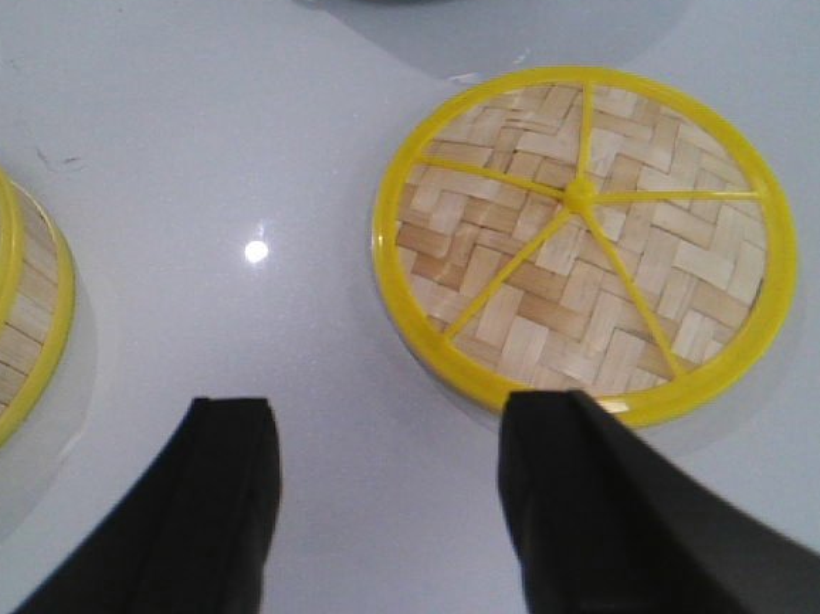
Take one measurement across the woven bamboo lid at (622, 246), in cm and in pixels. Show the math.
True size ≈ 21.9 cm
Opposite edges: (373, 220), (793, 264)
Apparent size = √((793 − 373)² + (264 − 220)²) = 422 px
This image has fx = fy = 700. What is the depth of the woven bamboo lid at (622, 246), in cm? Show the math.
Depth = focal length × true size / apparent size = 700 × 21.9 / 422 = 36.3 cm
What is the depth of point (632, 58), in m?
0.456
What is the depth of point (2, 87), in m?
0.509
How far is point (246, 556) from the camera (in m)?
0.086
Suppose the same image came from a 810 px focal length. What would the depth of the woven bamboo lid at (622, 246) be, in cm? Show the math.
Depth = focal length × true size / apparent size = 810 × 21.9 / 422 = 42.0 cm
